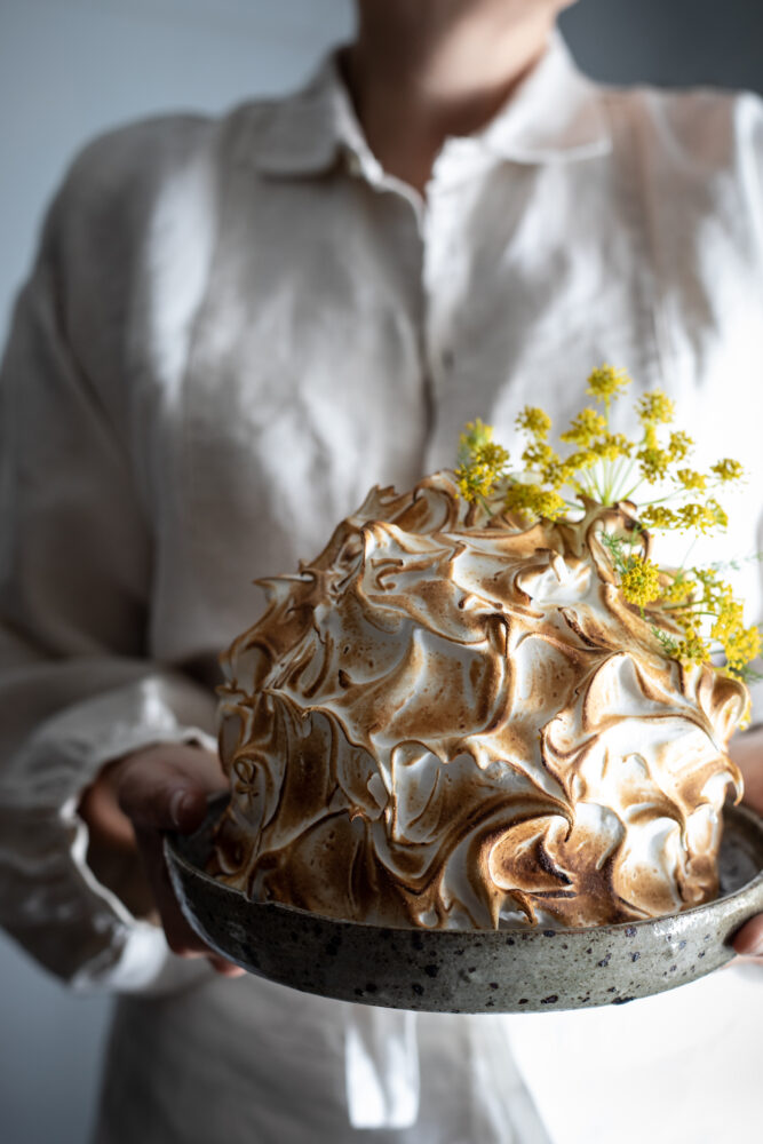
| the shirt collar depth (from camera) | 80.6 cm |
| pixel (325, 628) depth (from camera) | 55.5 cm |
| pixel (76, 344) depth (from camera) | 86.9 cm |
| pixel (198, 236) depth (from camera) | 84.4 cm |
